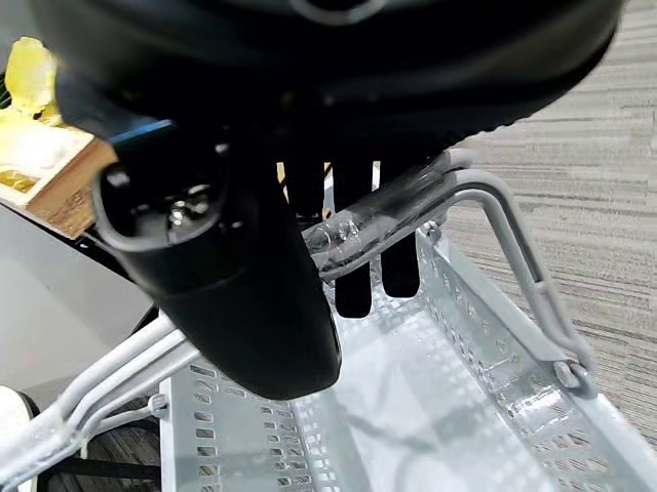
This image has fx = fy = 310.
Q: does the surface at (156, 366) sit closer to the lens than the surface at (539, 284) does
Answer yes or no.
A: Yes.
Q: I want to know how far the surface at (136, 262) is from the camera. Use cm.
A: It's 5.1 centimeters away.
Q: how far apart the surface at (217, 344) and the surface at (156, 366)
Use cm.
A: Just about 5.2 centimeters.
Q: How far away does the surface at (653, 249) sit from the point where this was shot? Use cm.
A: Close to 63.9 centimeters.
Q: closer to camera: the surface at (551, 317) or the surface at (217, 344)?
A: Going with the surface at (217, 344).
